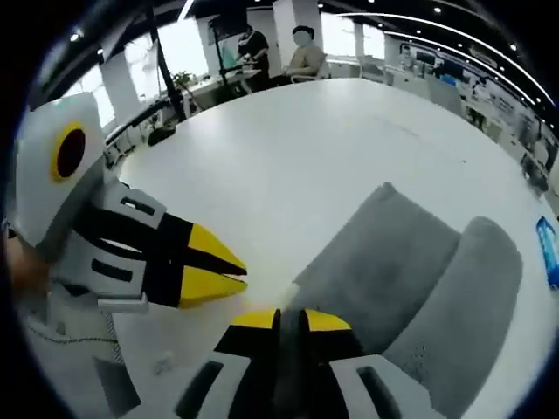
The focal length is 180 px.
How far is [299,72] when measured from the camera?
1434 mm

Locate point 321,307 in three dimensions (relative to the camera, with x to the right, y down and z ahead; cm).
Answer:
(2.5, 6.1, 11.8)

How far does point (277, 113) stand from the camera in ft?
1.237

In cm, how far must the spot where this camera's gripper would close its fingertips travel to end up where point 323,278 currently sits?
2.1

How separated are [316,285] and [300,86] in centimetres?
73.6

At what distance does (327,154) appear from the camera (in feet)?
0.793

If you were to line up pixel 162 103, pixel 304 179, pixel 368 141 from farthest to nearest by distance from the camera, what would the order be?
pixel 162 103 > pixel 368 141 > pixel 304 179

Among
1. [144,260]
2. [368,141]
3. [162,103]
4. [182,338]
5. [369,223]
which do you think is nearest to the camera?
[144,260]

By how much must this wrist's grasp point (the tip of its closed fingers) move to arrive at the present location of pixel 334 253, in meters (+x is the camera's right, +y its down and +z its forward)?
(0.028, -0.029, 0.017)

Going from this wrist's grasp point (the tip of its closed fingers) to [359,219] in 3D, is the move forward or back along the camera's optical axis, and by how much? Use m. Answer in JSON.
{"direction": "forward", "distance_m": 0.036}

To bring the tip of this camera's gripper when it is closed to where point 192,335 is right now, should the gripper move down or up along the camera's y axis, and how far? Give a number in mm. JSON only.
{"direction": "down", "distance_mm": 37}

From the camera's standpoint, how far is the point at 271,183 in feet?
0.699

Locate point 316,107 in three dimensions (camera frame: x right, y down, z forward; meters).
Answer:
(0.072, -0.275, 0.383)

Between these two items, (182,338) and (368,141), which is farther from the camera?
(368,141)

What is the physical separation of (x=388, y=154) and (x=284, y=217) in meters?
0.192

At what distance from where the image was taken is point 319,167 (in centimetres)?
22.5

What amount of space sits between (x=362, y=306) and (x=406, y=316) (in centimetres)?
3.7

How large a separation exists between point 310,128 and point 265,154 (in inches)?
4.41

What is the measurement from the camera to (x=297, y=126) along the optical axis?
0.314m

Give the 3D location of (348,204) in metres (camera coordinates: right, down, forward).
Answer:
(0.064, -0.017, 0.182)

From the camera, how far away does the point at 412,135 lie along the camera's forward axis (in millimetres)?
282

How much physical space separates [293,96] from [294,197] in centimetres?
45.9

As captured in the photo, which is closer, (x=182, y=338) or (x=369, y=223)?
(x=182, y=338)

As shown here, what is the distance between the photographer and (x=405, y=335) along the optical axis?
9.1 cm

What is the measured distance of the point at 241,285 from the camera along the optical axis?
0.383 feet

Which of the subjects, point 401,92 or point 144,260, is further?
point 401,92

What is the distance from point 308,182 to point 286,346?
16.8 centimetres
